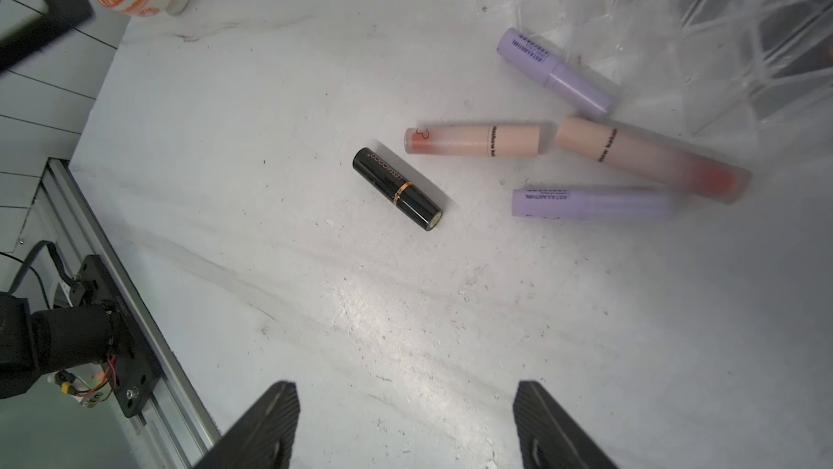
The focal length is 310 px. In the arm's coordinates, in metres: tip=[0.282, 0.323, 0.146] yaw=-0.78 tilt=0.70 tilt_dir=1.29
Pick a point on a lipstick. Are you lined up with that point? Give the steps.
Lipstick: pixel (410, 200)
Where the gripper would land if lowered vertically: (475, 327)
Error right in the image ≈ -0.040 m
Error up in the image ≈ 0.082 m
Image right, in the arm's axes = (cos(yaw), sin(yaw)) = (cos(-0.78), sin(-0.78)) = (0.711, -0.703)
Image up, in the arm's axes = (-sin(yaw), cos(yaw)) = (0.703, 0.711)
Move = error right · image right + error up · image up = -0.040 · (0.711, -0.703) + 0.082 · (0.703, 0.711) = (0.029, 0.086) m
Target = tip + move = (0.282, 0.323) + (0.029, 0.086) = (0.311, 0.409) m
Distance to move = √(0.029² + 0.086²) = 0.091 m
Lined up (within 0.02 m)? 0.091 ≥ 0.02, so no
